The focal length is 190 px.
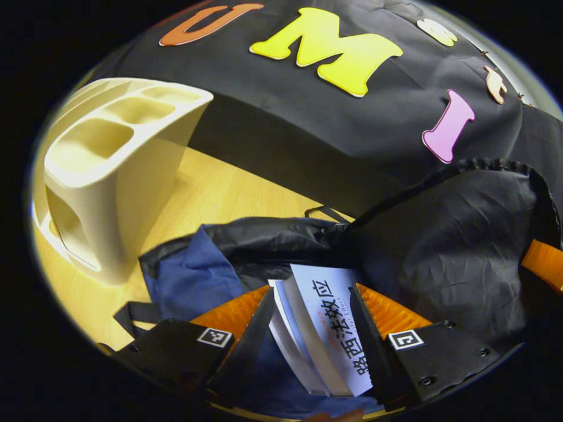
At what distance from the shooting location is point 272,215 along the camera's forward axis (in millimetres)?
385

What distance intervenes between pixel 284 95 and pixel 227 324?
47.5 cm

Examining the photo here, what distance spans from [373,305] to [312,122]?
0.44 metres

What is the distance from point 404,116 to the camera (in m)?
0.37

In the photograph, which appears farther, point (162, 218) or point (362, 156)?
point (362, 156)

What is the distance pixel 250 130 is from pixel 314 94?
185 millimetres

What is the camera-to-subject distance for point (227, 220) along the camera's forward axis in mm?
307

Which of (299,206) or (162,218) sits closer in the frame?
(162,218)

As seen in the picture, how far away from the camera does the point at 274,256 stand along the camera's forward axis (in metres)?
0.21

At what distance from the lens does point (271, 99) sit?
14.51 inches

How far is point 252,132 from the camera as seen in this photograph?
0.41 metres

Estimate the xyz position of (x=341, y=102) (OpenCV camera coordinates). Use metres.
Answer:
(0.133, -0.309, 0.369)

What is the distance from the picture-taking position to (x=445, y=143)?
1.186 feet

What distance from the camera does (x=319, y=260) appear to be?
224 millimetres

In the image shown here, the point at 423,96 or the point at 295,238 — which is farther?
the point at 423,96

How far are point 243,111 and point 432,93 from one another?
545 millimetres

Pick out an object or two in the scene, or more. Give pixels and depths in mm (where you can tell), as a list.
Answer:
- wooden table [216, 193]: 349 mm
- blue schoolbag [192, 281]: 150 mm
- pale blue book [330, 322]
- cream bookshelf [116, 176]

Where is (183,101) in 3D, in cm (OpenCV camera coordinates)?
(-13.3, -15.5, 17.2)
